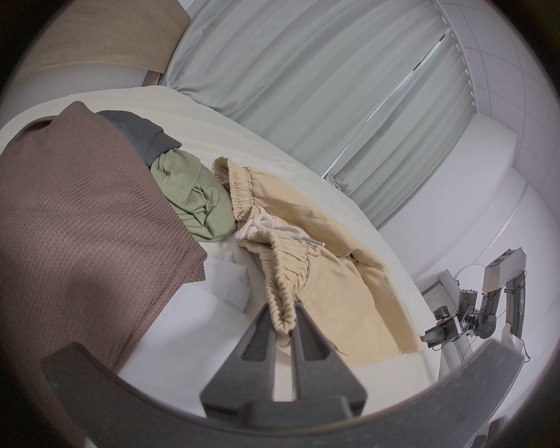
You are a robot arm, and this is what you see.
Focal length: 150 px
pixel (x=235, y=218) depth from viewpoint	7 inches
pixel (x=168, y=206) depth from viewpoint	4 inches
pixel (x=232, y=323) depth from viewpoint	4 inches
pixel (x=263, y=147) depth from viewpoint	28 inches
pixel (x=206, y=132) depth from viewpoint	14 inches
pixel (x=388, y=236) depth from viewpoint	72 inches
